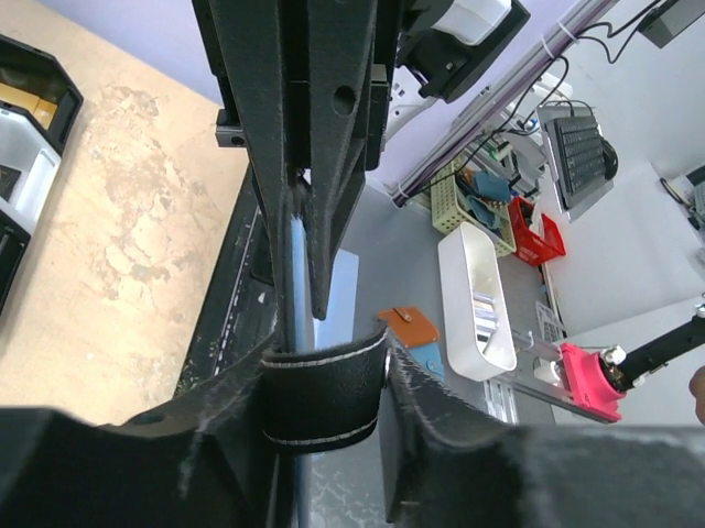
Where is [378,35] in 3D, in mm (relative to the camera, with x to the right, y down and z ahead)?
(8, -90, 164)

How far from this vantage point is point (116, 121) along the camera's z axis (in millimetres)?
643

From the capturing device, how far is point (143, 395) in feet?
1.558

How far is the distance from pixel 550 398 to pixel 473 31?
0.782 meters

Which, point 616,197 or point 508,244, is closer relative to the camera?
point 508,244

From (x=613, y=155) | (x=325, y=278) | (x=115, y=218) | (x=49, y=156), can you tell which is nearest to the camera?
(x=325, y=278)

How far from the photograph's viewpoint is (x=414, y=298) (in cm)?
83.8

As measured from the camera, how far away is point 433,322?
0.832 m

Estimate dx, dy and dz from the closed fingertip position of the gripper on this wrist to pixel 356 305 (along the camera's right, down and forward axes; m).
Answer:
(0.005, 0.039, 0.587)

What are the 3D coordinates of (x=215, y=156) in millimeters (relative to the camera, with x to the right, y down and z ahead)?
(-244, -190, 730)

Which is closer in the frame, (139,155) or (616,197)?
(139,155)

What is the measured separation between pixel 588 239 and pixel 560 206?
2659mm

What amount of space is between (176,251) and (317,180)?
1.648 feet

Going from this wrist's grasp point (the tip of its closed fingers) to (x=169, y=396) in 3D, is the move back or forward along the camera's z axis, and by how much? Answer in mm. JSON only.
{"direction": "forward", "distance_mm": 341}

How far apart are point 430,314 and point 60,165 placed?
2.114 ft

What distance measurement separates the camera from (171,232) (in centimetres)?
60.2

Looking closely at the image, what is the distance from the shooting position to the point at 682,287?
232.3 cm

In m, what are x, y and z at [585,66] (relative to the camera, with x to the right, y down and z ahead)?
(1.226, -1.086, 2.284)

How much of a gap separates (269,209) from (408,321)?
2.042ft

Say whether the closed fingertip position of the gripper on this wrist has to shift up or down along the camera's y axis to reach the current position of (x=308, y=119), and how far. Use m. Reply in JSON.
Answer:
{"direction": "up", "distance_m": 0.078}

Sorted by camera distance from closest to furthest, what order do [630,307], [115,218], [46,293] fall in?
[46,293]
[115,218]
[630,307]

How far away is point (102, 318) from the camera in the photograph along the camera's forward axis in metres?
0.490

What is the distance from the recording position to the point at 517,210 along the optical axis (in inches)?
119.29

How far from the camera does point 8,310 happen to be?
0.440m

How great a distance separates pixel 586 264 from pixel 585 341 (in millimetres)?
610

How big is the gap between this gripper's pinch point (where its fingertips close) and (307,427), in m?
0.047

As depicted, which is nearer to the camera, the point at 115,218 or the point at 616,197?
the point at 115,218
